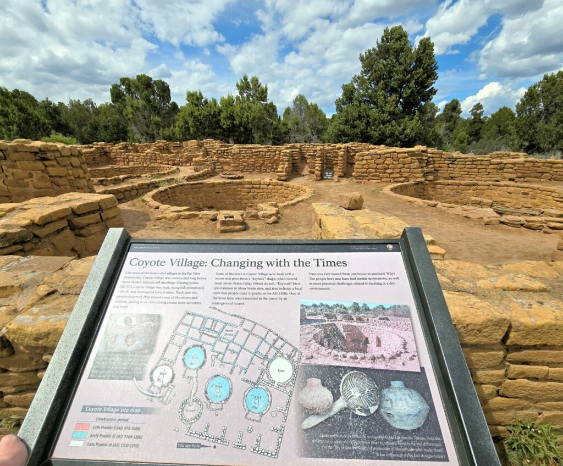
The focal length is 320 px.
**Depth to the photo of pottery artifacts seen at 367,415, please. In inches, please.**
Approx. 33.5 in.

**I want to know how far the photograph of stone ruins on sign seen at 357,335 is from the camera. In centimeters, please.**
Approx. 95.0 cm.

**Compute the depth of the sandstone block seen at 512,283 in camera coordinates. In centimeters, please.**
Approx. 134.8 cm.

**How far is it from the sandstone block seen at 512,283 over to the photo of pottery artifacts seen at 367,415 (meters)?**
Approx. 0.941 m.

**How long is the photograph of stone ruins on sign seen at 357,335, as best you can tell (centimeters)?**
Approx. 34.7 cm.

